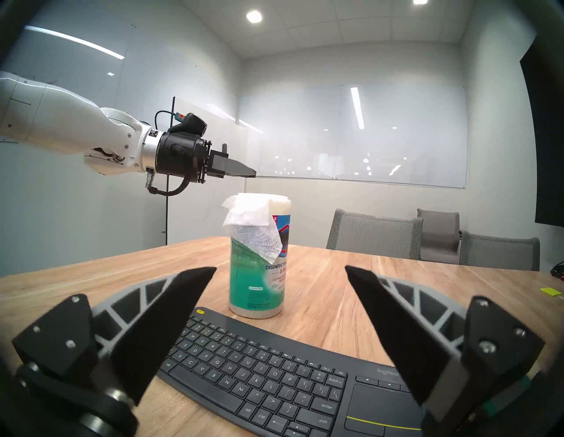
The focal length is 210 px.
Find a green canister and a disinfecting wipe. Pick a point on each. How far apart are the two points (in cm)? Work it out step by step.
Green canister: pixel (257, 281), depth ≈ 35.4 cm
Disinfecting wipe: pixel (257, 220), depth ≈ 32.7 cm
Gap in the image plane ≈ 10.3 cm
Depth gap = 35.4 − 32.7 = 2.7 cm
Straight-line distance = √(gap in the image plane² + depth gap²) = √(10.3² + 2.7²) = 10.6 cm
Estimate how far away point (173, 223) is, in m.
1.974
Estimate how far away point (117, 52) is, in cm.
144.4
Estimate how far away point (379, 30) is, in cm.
214.8
